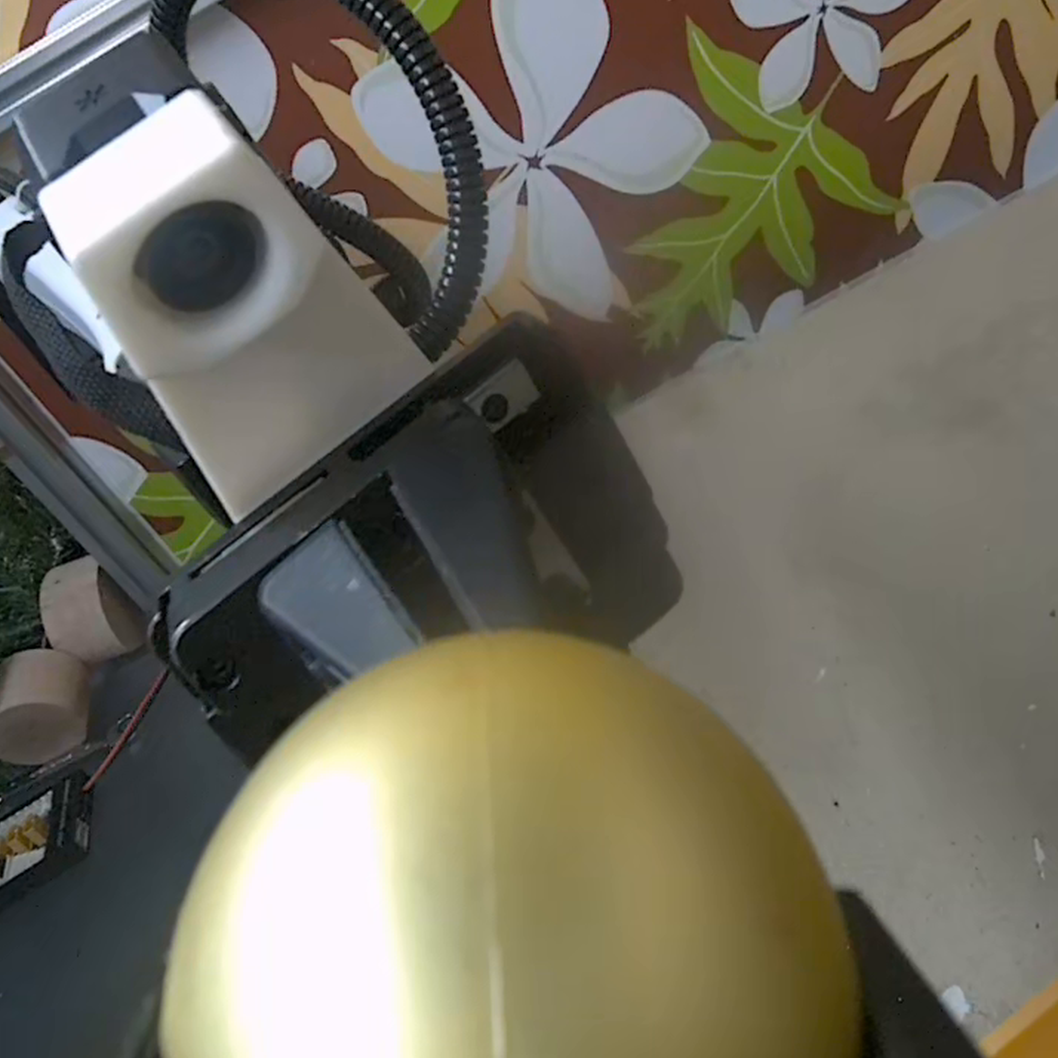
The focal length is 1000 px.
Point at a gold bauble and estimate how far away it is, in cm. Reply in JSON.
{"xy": [514, 1017], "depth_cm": 6.7}
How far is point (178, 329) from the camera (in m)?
0.16
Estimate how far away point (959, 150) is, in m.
0.80
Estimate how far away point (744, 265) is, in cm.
81.3
